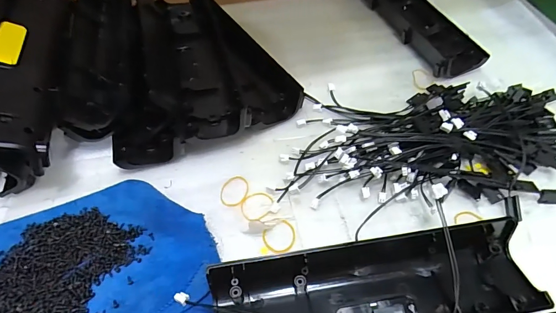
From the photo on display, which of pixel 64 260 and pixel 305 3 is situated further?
pixel 305 3

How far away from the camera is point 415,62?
0.459 meters

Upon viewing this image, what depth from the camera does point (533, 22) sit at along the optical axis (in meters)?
0.489

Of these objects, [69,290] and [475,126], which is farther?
[475,126]

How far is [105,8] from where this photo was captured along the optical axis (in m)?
0.466

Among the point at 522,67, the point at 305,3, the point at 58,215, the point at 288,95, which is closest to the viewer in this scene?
the point at 58,215

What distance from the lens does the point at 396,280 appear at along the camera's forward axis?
295 mm

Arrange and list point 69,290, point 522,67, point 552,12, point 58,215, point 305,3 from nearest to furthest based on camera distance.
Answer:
point 69,290, point 58,215, point 522,67, point 305,3, point 552,12

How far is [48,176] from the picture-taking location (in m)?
0.368

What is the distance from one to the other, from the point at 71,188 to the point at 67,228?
2.17 inches

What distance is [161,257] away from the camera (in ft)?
1.007

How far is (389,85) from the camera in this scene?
17.30 inches

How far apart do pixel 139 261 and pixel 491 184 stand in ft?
1.070

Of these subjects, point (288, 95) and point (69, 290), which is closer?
point (69, 290)

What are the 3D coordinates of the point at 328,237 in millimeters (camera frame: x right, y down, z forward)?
(45, 72, 324)

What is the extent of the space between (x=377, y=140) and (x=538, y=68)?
0.795 ft

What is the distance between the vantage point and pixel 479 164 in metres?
0.362

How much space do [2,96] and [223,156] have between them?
197mm

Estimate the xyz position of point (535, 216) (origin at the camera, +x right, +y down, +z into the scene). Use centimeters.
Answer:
(23.4, 5.4, 32.9)

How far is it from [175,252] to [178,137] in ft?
0.361

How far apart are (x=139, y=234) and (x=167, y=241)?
2.9 cm

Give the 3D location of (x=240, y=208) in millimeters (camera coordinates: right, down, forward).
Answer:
(-35, 49, 338)

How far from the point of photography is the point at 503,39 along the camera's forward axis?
1.585ft
